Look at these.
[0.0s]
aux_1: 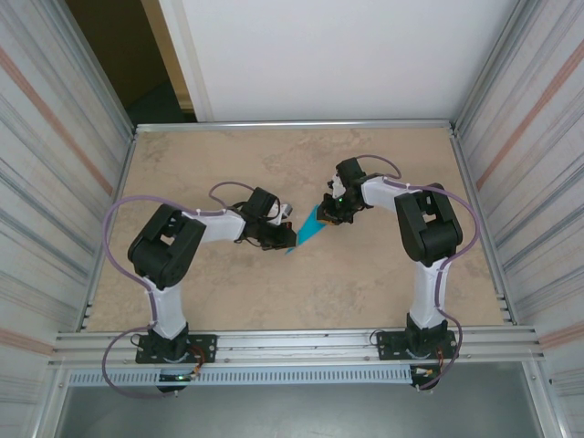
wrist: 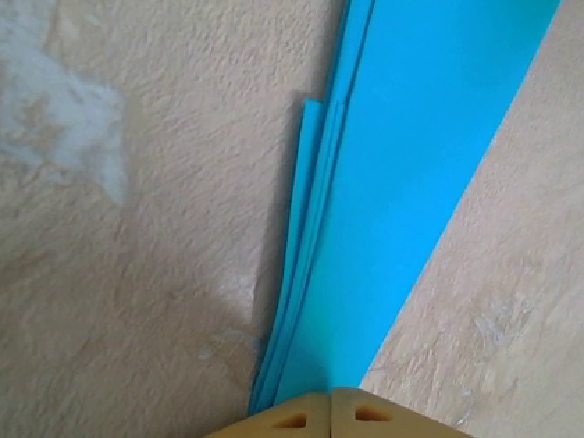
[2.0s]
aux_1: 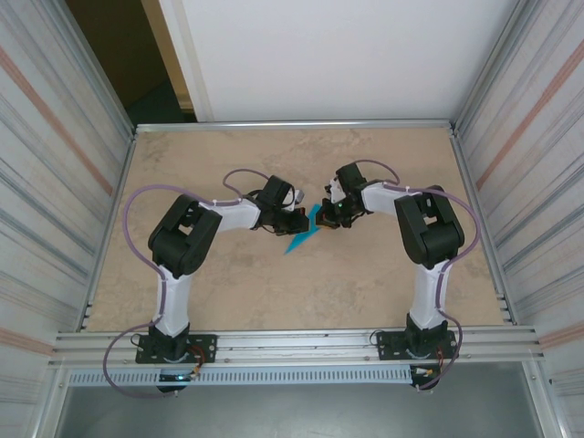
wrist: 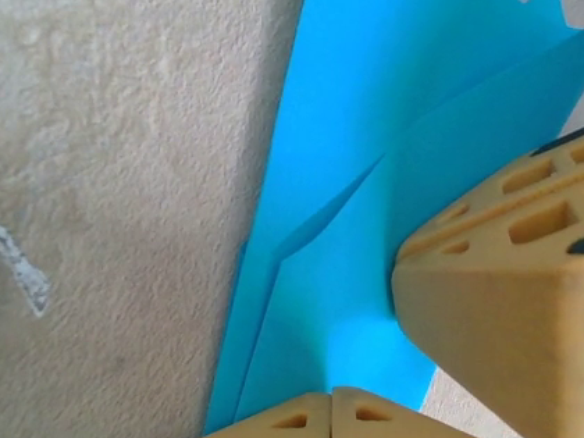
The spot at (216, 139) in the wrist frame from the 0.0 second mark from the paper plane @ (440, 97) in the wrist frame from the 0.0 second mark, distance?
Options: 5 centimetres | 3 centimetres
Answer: 5 centimetres
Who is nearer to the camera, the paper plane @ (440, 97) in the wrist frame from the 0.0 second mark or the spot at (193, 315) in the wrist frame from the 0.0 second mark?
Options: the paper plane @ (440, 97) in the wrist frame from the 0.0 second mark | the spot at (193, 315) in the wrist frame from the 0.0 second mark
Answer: the spot at (193, 315) in the wrist frame from the 0.0 second mark
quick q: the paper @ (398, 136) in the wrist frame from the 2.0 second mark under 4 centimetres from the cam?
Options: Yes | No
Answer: No
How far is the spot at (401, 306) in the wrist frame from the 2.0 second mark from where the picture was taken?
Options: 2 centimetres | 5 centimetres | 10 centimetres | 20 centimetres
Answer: 10 centimetres
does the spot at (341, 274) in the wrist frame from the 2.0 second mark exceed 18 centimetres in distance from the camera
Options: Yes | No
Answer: No
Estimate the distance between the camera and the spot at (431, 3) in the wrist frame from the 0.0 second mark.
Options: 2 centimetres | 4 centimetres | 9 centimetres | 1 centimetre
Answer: 9 centimetres
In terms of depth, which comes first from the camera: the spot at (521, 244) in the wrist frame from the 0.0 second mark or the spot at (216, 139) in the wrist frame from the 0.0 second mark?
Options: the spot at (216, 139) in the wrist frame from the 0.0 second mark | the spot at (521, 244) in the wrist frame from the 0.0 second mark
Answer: the spot at (216, 139) in the wrist frame from the 0.0 second mark
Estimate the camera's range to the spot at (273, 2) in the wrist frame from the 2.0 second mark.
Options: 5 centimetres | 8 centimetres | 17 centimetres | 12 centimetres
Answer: 8 centimetres
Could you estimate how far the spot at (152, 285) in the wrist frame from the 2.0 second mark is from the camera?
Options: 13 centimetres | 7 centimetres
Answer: 7 centimetres
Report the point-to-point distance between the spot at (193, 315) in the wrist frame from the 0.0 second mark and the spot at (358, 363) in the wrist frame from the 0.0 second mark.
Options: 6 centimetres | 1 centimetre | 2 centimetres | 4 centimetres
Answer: 4 centimetres
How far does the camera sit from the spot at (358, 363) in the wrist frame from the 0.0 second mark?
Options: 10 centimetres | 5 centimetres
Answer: 10 centimetres
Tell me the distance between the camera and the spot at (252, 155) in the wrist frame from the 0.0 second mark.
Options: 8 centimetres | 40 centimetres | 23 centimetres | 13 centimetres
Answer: 8 centimetres
